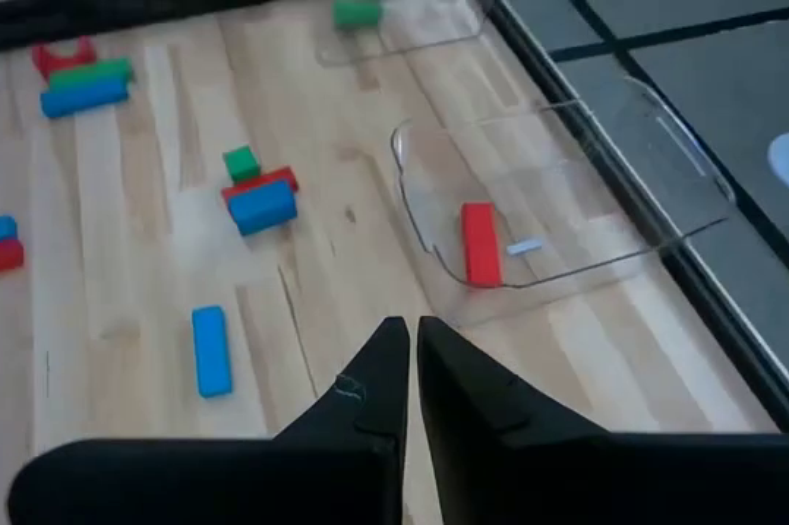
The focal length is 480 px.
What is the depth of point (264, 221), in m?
0.457
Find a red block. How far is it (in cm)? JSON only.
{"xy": [480, 236], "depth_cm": 45.4}
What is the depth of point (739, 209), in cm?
154.1
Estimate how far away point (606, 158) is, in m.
0.511
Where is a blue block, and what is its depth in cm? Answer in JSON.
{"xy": [210, 337], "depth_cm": 40.3}
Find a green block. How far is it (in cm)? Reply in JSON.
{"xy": [109, 68], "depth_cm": 55.5}
